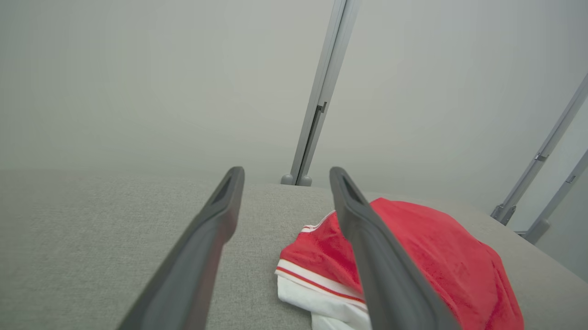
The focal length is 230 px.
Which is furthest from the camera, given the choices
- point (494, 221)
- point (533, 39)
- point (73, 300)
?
point (533, 39)

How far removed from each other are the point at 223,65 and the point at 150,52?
176mm

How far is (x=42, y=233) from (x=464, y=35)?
1.027 m

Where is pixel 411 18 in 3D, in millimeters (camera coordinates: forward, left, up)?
(626, -335, 398)

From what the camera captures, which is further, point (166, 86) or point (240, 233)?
point (166, 86)

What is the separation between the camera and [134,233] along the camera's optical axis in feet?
0.867

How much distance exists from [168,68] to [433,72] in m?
0.778

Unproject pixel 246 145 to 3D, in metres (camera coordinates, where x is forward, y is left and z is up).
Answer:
(0.695, 0.142, 0.039)

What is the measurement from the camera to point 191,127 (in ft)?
2.104

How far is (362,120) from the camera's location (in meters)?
0.735

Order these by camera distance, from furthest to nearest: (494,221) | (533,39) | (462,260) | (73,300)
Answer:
(533,39), (494,221), (462,260), (73,300)

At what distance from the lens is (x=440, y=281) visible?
0.742 ft

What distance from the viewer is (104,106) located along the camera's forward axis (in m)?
0.576

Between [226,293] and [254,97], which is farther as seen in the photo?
[254,97]

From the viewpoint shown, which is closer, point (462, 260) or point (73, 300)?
point (73, 300)

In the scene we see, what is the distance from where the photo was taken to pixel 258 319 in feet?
0.677

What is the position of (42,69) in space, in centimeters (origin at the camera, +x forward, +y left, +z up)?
(51.3, 61.0, 21.8)

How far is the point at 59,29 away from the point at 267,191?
615mm

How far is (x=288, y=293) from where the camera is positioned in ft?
0.725

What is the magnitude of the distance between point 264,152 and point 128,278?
527mm

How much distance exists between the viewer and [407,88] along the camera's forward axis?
713 millimetres

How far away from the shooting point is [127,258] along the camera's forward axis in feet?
0.760

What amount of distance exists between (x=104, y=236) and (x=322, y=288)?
24.9 centimetres
